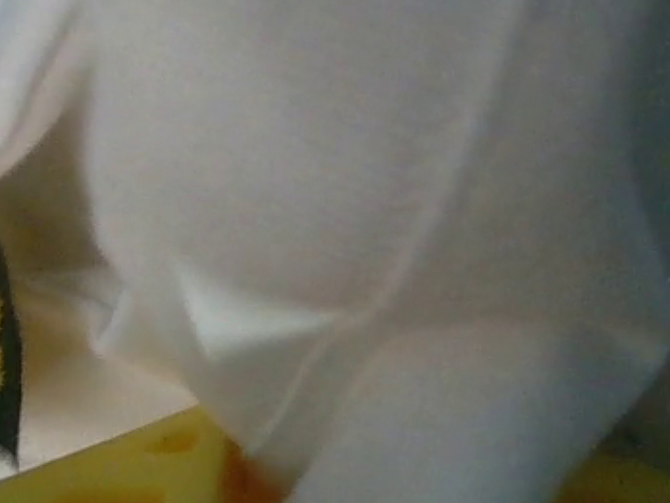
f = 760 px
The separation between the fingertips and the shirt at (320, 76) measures 4.7 centimeters.
